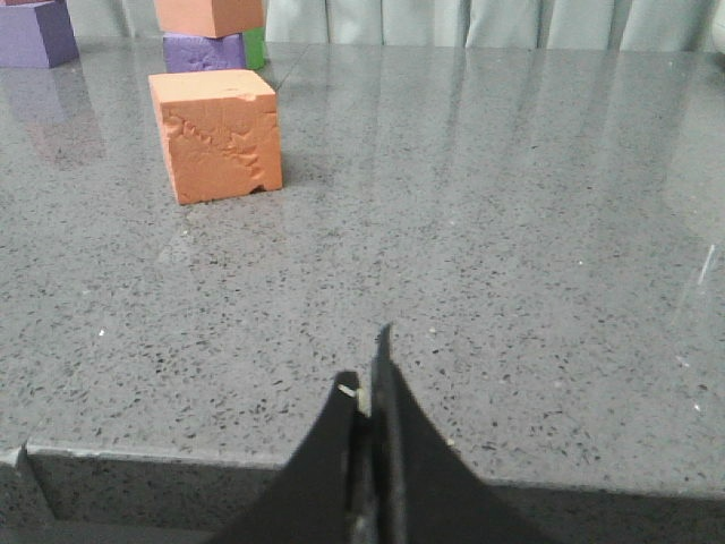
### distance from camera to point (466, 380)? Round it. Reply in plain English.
The distance between the lens and point (466, 380) is 21 cm.

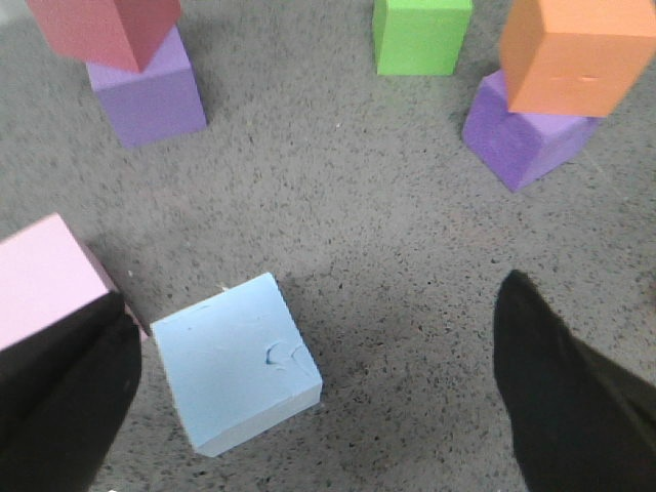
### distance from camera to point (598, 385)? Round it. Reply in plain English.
The distance between the lens and point (598, 385) is 7 cm.

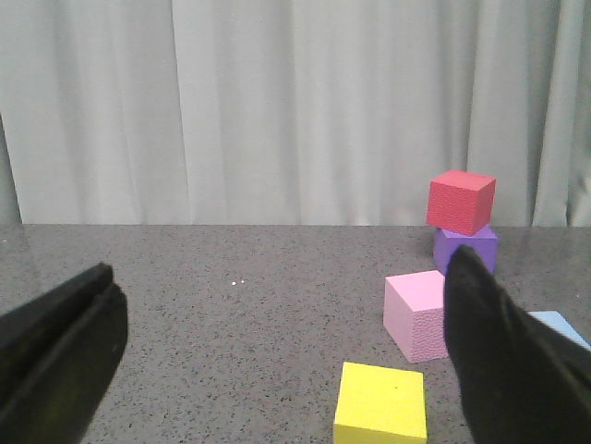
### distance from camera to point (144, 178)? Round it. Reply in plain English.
The distance between the lens and point (144, 178) is 73 cm.

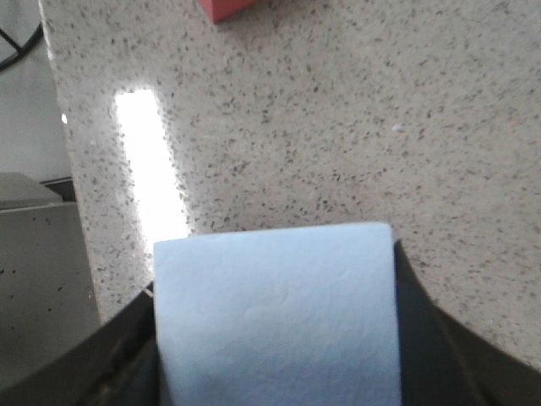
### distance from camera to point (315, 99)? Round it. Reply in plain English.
The distance between the lens and point (315, 99) is 21 cm.

